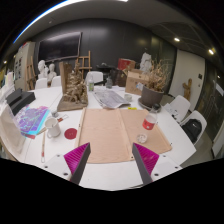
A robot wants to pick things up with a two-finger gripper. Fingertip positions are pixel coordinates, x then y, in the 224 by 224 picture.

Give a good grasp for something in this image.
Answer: [[148, 107], [160, 115]]

